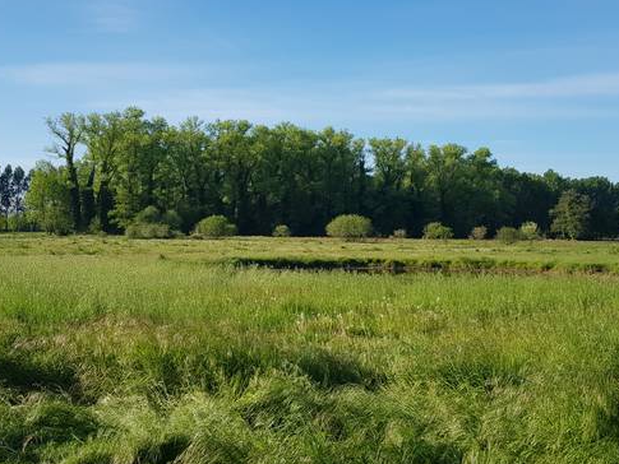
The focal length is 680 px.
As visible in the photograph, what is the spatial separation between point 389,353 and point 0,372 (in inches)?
181

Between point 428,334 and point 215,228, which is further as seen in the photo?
point 215,228

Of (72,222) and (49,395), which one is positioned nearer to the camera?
(49,395)

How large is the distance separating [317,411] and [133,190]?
74.8 metres

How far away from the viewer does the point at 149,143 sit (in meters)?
78.3

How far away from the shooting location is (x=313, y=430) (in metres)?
5.73

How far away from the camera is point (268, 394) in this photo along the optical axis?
6560mm

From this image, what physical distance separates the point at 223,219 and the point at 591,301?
5360cm

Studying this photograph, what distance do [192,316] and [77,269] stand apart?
8982 mm

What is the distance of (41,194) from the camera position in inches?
2906

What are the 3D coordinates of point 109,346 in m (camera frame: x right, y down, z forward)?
(-2.45, 1.40, 8.41)

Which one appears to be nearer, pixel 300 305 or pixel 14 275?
pixel 300 305

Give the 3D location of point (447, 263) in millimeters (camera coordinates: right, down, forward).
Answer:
(6707, 1521, 32791)

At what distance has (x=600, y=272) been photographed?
2706 cm

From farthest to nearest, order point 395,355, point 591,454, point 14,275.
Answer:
point 14,275 → point 395,355 → point 591,454

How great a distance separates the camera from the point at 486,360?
8.04 meters

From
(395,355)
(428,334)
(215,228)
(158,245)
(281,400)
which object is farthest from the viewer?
(215,228)

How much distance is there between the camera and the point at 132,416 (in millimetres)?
6061

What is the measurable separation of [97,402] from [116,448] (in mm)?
1829

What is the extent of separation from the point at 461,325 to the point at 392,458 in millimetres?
6566

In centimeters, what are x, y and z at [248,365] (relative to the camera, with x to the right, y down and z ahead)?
(-71, 154, 790)

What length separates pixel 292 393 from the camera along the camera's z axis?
659 cm

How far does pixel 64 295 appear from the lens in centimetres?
1314
